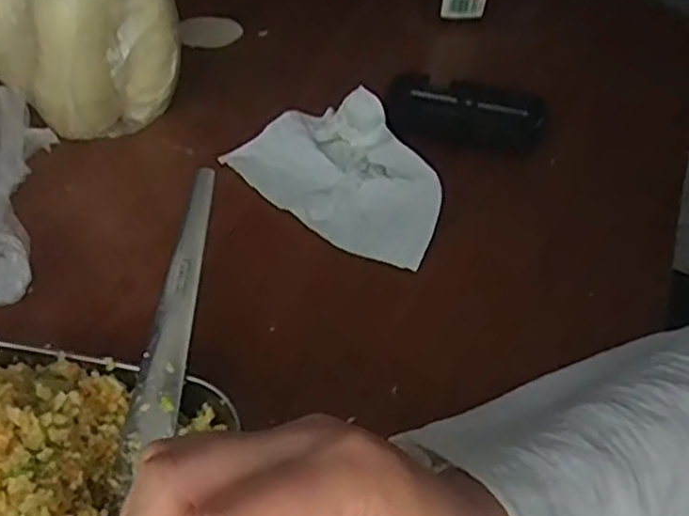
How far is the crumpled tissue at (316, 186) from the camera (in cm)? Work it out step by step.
Edge pixels: (267, 124), (426, 251)
Real size ≈ 12.8 cm
Apparent size = √((426 - 267)² + (251 - 124)²) = 203 px
Focal length ≈ 700 px
Depth = focal length × real size / apparent size = 700 × 12.8 / 203 = 44.1 cm
